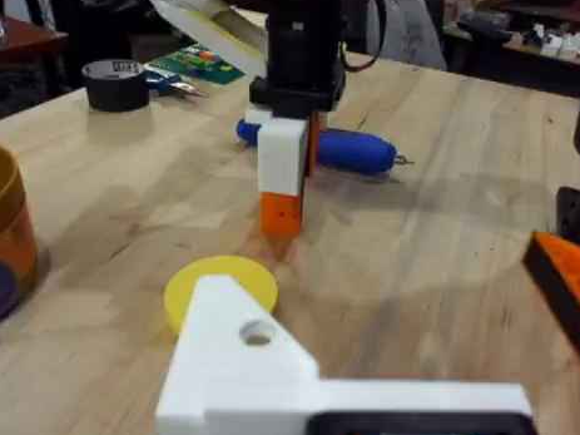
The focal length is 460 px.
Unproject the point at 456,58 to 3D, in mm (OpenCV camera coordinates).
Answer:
(659, -628, 1773)

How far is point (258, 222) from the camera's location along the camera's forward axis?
472 mm

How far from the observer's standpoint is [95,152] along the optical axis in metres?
0.570

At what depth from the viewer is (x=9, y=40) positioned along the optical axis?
1.211 metres

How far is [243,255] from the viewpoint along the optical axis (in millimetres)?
429

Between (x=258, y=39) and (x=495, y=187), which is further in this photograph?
(x=495, y=187)

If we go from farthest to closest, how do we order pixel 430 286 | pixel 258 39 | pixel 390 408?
1. pixel 430 286
2. pixel 258 39
3. pixel 390 408

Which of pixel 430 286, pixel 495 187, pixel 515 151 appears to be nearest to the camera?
pixel 430 286

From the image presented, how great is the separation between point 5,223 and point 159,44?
5.935ft

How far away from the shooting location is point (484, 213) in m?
0.506

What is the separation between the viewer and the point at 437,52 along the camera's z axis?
4.970 ft

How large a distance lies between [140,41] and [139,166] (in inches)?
61.88

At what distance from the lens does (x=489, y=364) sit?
0.340 metres

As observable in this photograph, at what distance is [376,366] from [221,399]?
25.6cm

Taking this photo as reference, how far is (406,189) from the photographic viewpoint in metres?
0.538

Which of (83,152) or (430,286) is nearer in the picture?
(430,286)

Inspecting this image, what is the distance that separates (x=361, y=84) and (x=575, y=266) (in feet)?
2.304

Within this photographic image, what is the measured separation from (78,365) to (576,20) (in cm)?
228.1

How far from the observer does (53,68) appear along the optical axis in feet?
7.164

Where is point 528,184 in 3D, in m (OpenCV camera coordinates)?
(0.303, -0.041, 0.564)

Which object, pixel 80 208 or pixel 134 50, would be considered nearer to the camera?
pixel 80 208

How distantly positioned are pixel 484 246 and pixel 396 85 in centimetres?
46.0

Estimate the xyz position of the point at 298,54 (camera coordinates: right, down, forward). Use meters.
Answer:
(0.007, -0.116, 0.326)
